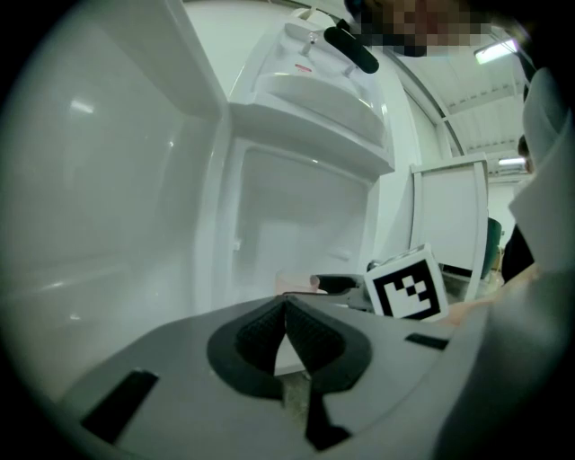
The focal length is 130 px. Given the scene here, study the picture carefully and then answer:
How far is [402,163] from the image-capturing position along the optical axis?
62.9 cm

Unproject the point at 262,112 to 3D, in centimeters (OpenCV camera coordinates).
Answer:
(-2.8, -13.9, 13.1)

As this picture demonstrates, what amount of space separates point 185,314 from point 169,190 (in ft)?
0.431

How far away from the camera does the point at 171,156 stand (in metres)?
0.092

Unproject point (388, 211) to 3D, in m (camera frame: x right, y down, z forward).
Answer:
(0.529, -0.094, 0.605)

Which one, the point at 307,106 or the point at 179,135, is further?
the point at 307,106

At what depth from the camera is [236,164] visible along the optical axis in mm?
161

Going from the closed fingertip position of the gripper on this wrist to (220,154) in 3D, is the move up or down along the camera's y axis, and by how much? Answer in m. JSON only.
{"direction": "up", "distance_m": 0.139}

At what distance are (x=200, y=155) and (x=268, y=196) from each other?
22.5 cm

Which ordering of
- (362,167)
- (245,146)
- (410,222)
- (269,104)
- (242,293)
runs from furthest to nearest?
(410,222)
(242,293)
(362,167)
(245,146)
(269,104)

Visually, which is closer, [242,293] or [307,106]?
[307,106]

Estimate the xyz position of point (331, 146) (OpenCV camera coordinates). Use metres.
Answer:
(0.068, -0.127, 0.183)

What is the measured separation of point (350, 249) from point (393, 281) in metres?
0.172

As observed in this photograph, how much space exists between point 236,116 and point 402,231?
91.9 centimetres

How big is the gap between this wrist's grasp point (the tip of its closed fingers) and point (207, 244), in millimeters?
107

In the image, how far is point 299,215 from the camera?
0.360 meters

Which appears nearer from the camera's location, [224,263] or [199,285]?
[199,285]

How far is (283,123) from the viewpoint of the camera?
0.148 metres

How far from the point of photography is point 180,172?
10.2 cm

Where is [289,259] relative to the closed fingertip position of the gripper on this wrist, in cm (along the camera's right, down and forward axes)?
(0.0, 2.8, 25.6)

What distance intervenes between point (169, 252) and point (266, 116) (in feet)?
0.606

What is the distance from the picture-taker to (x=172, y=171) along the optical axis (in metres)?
0.096

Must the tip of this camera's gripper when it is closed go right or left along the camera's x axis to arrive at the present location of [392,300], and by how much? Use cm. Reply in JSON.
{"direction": "right", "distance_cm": 8.3}

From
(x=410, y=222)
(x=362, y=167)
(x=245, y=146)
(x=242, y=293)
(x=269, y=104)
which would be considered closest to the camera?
(x=269, y=104)

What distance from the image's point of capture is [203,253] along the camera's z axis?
0.133 m

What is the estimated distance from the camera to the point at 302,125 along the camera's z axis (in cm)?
14.7

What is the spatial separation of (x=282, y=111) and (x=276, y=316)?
0.204 metres
